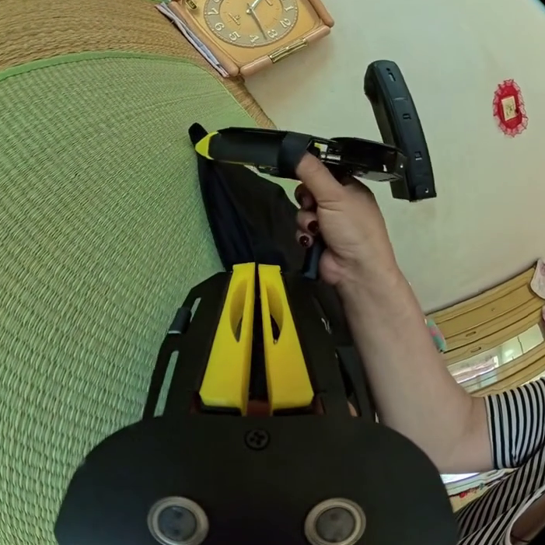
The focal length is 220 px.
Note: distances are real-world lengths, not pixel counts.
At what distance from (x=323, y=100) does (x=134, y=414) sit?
860 millimetres

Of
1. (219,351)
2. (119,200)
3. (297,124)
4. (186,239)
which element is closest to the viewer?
(219,351)

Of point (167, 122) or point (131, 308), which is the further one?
point (167, 122)

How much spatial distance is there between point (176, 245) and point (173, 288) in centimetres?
3.7

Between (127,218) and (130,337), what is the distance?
8.1 cm

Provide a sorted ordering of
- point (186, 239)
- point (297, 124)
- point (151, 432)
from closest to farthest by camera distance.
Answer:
1. point (151, 432)
2. point (186, 239)
3. point (297, 124)

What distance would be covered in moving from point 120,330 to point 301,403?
0.105 meters

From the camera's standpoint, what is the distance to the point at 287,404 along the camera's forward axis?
60 millimetres

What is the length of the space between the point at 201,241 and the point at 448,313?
208.2 cm

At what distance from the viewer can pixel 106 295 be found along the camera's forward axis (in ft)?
0.335

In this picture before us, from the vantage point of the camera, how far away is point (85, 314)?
0.289 feet

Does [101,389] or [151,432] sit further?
[101,389]

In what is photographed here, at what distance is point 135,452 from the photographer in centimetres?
3.8

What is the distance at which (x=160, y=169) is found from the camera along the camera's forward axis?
0.172 metres

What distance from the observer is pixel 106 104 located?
12.5 cm

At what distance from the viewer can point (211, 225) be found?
21.1 cm

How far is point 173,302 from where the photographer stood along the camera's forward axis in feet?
0.478

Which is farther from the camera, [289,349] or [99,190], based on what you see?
[99,190]

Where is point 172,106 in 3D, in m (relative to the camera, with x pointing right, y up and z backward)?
(-0.124, 0.214, -0.215)

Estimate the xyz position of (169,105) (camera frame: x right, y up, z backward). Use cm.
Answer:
(-12.6, 21.1, -20.9)

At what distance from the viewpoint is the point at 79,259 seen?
0.093 metres

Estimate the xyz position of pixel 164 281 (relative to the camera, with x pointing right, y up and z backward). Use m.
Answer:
(-0.076, -0.006, -0.144)

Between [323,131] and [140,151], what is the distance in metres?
0.724
